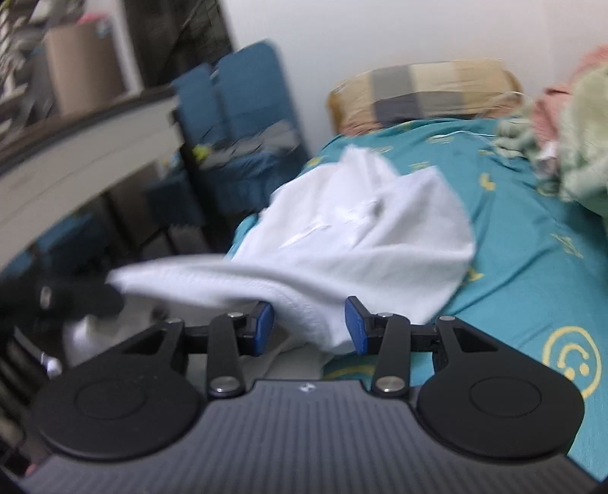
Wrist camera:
distance from camera to the spot at pixel (296, 217)? -> roughly 380 millimeters
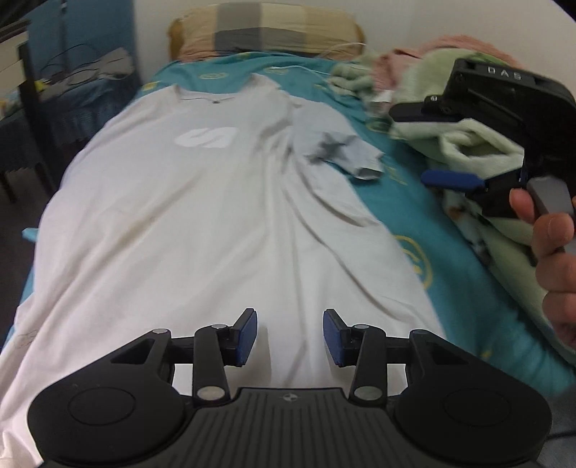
distance from camera to the spot at pixel (486, 307)? -> roughly 271 millimeters
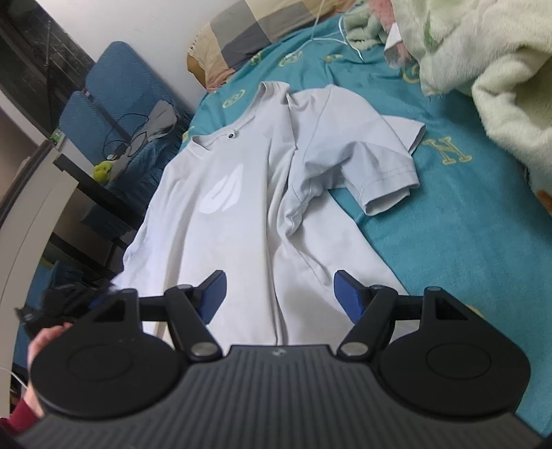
distance from camera to the spot at pixel (162, 241)? -> roughly 374 millimeters
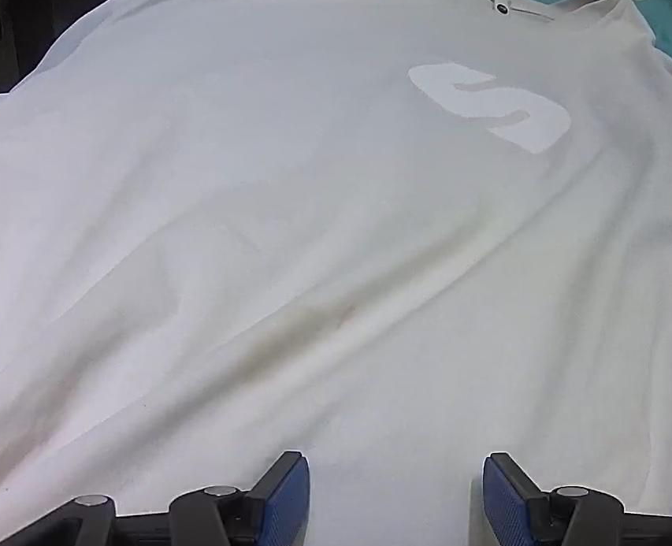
distance from camera to the spot at pixel (491, 190)? -> roughly 263 millimeters
